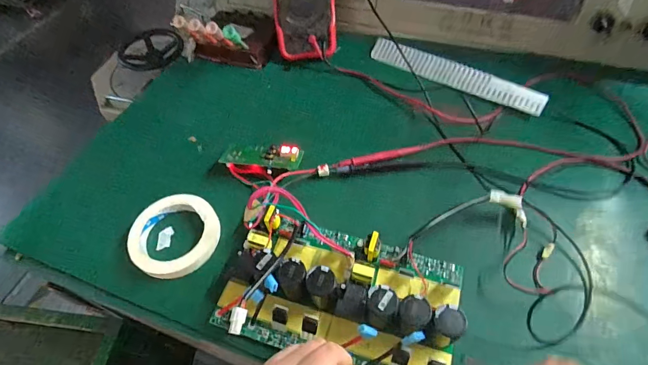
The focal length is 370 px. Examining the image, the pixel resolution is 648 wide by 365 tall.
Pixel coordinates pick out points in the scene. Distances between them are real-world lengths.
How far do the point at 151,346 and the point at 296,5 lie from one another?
0.602 meters

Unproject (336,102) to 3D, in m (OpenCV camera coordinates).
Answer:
(0.020, -0.130, 0.591)

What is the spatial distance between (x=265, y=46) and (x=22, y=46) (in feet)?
7.191

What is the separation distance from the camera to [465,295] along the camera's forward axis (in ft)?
1.299

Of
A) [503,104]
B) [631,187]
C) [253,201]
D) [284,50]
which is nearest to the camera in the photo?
[253,201]

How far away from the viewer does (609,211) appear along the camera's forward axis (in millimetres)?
434

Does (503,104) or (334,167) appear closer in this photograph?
(334,167)

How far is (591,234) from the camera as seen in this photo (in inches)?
16.88

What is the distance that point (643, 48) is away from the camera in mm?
509

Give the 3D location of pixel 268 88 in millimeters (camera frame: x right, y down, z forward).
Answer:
(-92, -156, 609)

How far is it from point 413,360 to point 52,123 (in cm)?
251.9

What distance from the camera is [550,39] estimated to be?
1.811 ft

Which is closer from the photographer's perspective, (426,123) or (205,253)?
(205,253)

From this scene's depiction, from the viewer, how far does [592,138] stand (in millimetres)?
497

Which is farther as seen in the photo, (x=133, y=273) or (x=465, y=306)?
(x=133, y=273)

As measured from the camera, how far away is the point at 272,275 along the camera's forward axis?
0.351 m

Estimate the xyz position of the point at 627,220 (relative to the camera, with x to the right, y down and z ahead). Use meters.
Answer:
(0.348, 0.044, 0.419)

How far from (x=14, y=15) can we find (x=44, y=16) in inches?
7.13

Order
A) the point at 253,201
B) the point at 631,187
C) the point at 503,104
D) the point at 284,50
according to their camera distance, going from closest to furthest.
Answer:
the point at 253,201
the point at 631,187
the point at 503,104
the point at 284,50

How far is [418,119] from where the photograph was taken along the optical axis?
0.544 meters

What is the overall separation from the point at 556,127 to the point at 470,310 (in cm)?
31.4

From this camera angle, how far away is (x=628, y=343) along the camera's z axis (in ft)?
1.939

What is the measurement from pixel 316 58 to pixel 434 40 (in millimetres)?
205
